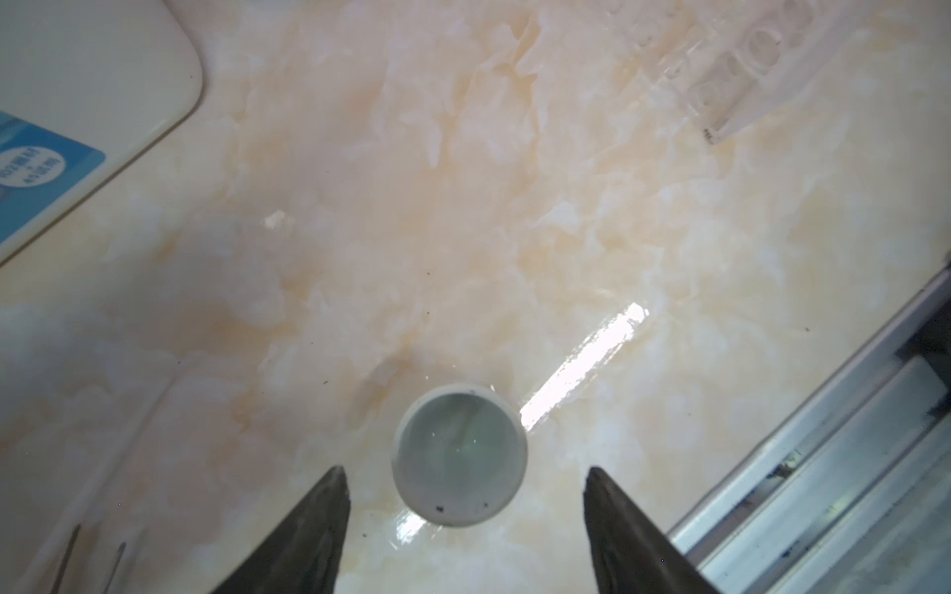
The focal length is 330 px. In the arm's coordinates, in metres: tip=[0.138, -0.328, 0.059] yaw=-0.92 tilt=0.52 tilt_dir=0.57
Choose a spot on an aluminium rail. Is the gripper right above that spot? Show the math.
Aluminium rail: at (823, 463)
Going straight down, the gripper lands at: (454, 426)
Error right in the picture ≈ 0.171 m
Error up in the picture ≈ -0.020 m
Picture right, in the arm's axes = (cos(yaw), sin(yaw)) = (cos(-0.92), sin(-0.92)) = (0.606, -0.796)
Picture up, in the arm's axes = (-sin(yaw), cos(yaw)) = (0.796, 0.606)
Move = error right × picture right + error up × picture up = 0.171 × (0.606, -0.796) + (-0.020) × (0.796, 0.606) = (0.088, -0.148) m
New position = tip + move = (0.138, -0.328) + (0.088, -0.148) = (0.226, -0.476) m
Length of the move = √(0.088² + (-0.148)²) = 0.172 m
Lined up (within 0.02 m)? 0.172 ≥ 0.02, so no
